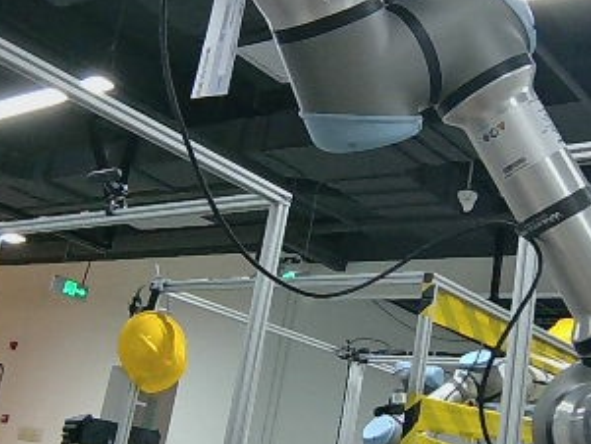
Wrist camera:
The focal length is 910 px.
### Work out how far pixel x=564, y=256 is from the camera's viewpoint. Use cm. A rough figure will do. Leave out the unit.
82

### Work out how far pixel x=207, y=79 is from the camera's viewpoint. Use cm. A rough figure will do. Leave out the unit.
81

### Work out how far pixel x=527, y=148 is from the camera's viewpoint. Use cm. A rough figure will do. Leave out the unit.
87

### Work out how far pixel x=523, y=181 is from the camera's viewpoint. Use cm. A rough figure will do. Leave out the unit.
86

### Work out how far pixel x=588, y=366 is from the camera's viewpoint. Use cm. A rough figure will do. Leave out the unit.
79

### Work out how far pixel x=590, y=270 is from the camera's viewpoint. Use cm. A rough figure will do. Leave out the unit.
81

